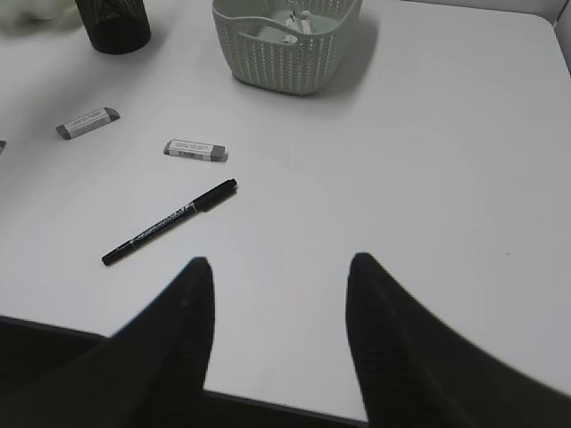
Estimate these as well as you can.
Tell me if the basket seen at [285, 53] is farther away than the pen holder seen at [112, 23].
Nope.
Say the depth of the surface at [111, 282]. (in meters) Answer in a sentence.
The photo places the surface at [111, 282] at a depth of 0.364 m.
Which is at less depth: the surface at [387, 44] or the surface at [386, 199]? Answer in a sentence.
Looking at the surface at [387, 44] and the surface at [386, 199], the camera sits closer to the surface at [386, 199].
